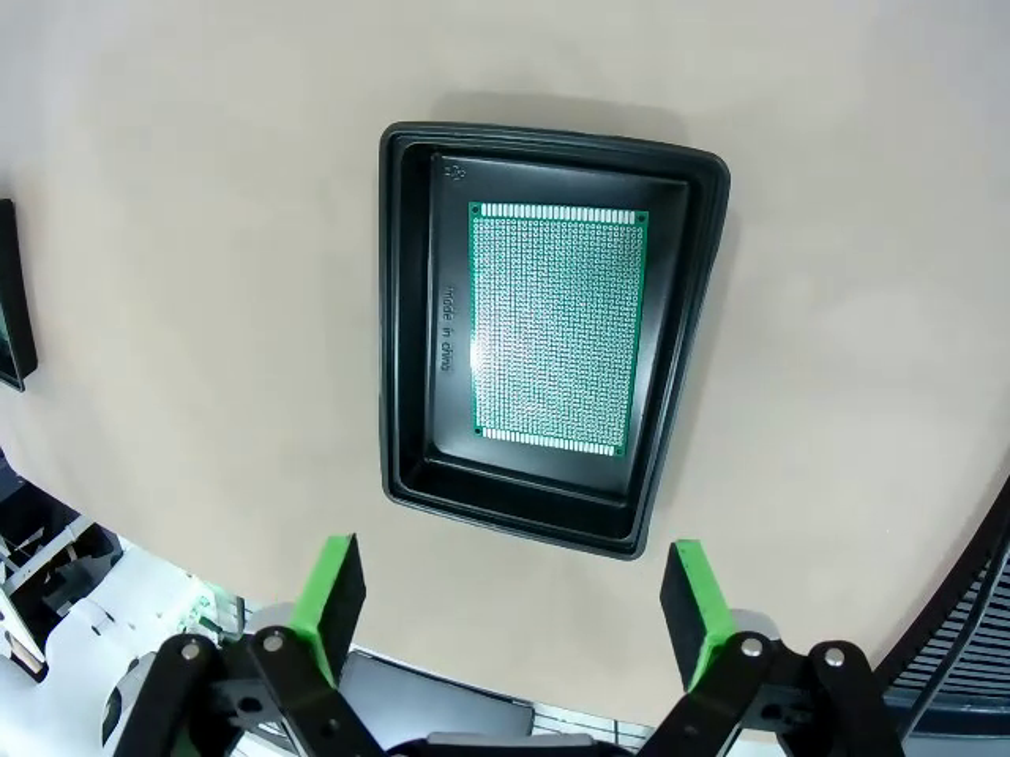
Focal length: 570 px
How wide should I open the fingers to get around the dotted board at [556, 268]? Answer in a sentence. The real-world width of the dotted board at [556, 268] is close to 7.8 centimetres.
